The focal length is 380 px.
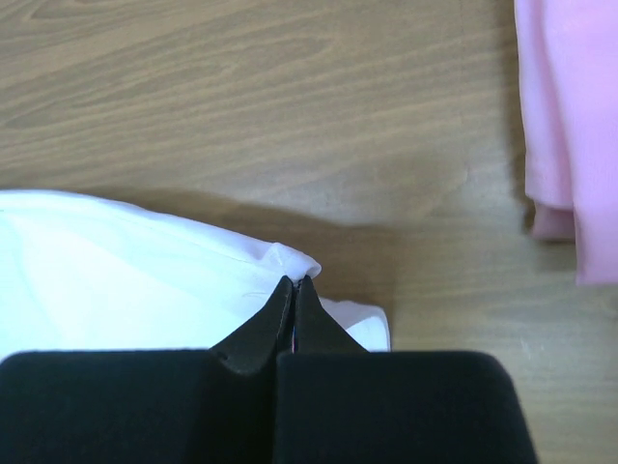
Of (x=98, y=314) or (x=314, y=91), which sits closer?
(x=314, y=91)

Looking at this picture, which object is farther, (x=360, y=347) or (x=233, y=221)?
(x=233, y=221)

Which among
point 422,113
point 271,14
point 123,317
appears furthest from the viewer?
point 123,317

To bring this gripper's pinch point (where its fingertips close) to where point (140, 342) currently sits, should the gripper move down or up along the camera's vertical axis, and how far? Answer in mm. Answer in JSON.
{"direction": "down", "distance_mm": 59}

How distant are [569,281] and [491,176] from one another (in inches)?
2.64

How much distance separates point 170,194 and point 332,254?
122 mm

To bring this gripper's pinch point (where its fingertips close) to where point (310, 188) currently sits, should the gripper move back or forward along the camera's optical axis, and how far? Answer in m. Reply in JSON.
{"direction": "forward", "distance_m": 0.083}

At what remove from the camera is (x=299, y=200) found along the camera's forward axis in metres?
0.23

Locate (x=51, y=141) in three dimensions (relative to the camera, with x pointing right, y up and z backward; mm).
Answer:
(-203, 72, -292)

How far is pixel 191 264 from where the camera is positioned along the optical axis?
0.24m

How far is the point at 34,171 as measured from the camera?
0.30 meters

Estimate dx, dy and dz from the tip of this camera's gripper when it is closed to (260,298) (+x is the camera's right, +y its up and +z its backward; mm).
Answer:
(-26, -20, -84)

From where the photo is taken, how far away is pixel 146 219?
243 millimetres

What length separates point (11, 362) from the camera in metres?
0.03

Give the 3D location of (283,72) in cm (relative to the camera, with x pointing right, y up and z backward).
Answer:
(-1.7, 9.8, -23.0)

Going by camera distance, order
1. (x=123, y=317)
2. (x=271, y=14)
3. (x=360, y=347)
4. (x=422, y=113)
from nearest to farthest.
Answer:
(x=360, y=347) < (x=422, y=113) < (x=271, y=14) < (x=123, y=317)

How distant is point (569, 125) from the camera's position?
0.15 meters

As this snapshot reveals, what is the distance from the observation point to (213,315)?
0.25 m

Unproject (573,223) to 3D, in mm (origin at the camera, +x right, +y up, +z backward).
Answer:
(121, 5, -174)

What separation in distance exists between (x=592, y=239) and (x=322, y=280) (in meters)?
0.14

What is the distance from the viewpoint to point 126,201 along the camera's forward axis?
275mm

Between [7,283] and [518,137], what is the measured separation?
1.247 ft

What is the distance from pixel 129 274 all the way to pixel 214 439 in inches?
9.94

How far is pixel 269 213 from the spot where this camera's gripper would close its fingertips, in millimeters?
100

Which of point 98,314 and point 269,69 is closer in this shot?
point 269,69

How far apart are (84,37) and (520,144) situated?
301 millimetres

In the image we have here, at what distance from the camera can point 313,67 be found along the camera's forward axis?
0.22m
